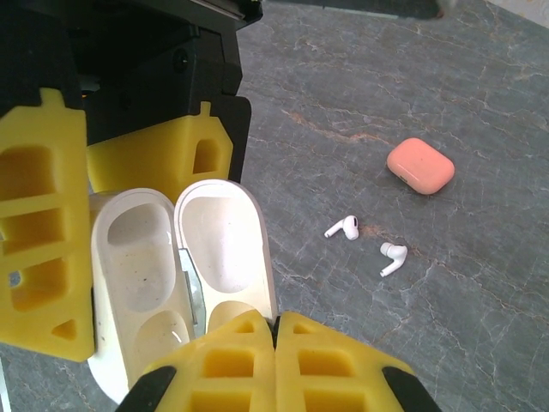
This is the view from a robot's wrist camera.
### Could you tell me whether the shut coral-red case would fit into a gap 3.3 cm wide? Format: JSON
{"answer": false}

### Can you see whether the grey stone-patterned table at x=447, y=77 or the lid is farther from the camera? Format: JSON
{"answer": "grey stone-patterned table"}

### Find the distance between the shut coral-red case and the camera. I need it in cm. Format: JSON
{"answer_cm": 32.2}

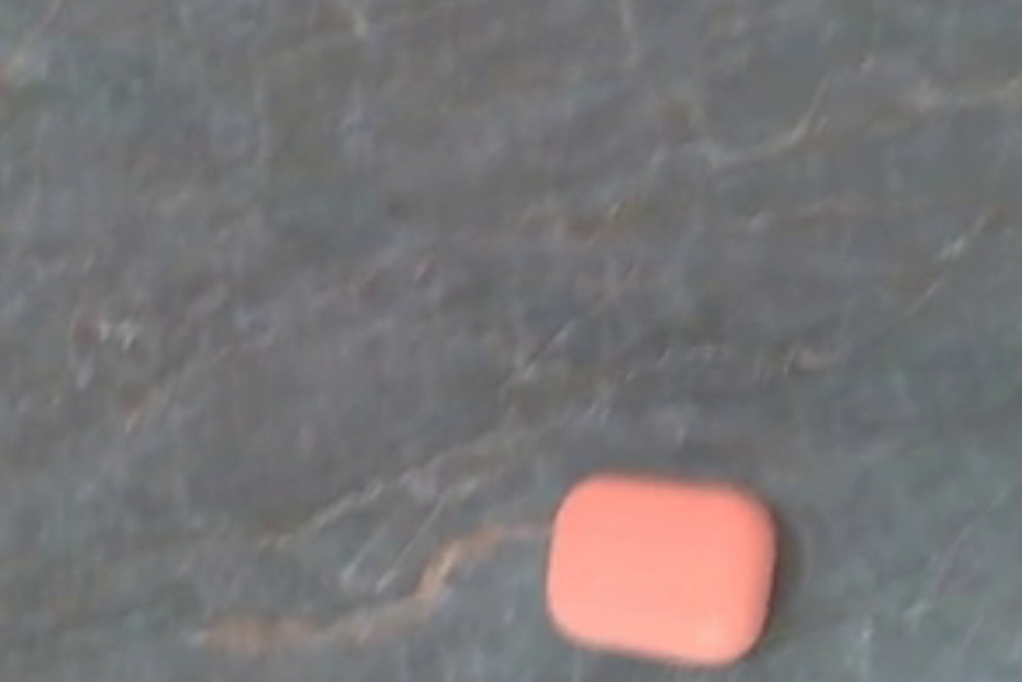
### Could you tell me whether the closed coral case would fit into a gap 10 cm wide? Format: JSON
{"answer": true}

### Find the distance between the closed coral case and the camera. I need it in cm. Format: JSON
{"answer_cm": 34.5}

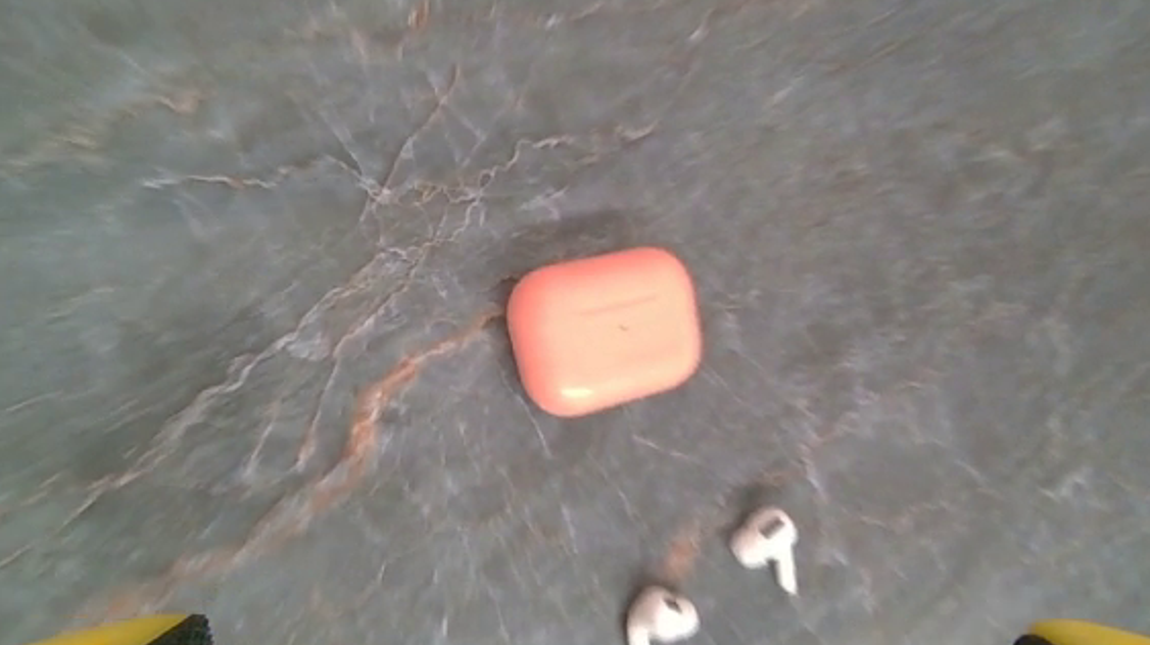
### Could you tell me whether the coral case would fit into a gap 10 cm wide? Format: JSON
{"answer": true}

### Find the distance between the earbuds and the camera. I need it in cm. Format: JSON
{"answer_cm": 25.3}

